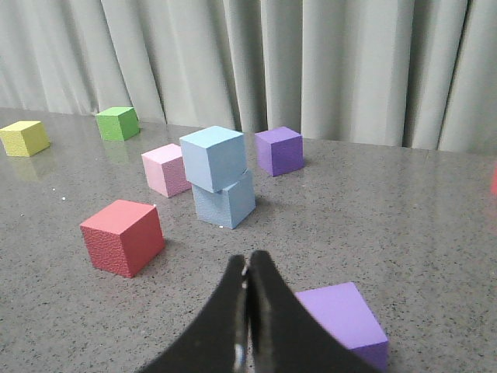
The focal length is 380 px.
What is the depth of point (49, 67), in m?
1.076
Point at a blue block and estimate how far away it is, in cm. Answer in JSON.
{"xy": [213, 151], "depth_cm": 45.5}
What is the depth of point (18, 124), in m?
0.836
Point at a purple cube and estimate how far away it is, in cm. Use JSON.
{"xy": [280, 148], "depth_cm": 61.7}
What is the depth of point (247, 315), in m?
0.090
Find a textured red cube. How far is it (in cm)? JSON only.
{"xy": [123, 237], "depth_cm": 41.4}
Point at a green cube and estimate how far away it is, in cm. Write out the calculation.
Pixel: (118, 122)
Endpoints: (97, 123), (137, 123)
Apparent span = 137 - 97 = 40 px
True span ≈ 8.7 cm
Distance = focal length * true span / apparent span = 380 * 8.7 / 40 = 82.6 cm
